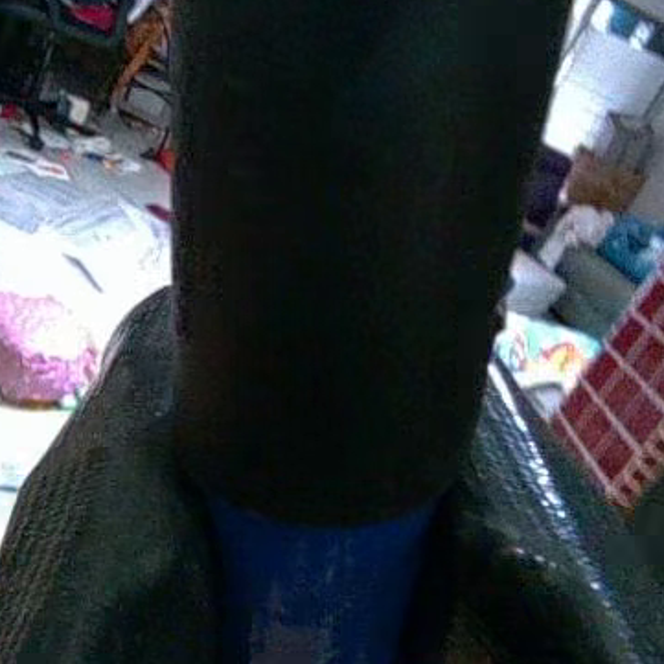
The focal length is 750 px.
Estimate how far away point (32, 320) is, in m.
1.440
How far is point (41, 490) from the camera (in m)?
0.061
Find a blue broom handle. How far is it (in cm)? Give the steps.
Location: (322, 613)
Opposite edges: (225, 604), (405, 610)
Size in pixels = √((405 - 225)² + (610 - 604)²) = 180 px
Actual size ≈ 1.6 cm
Depth = focal length × actual size / size in pixels = 750 × 1.6 / 180 = 6.7 cm
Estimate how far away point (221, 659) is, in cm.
6.6
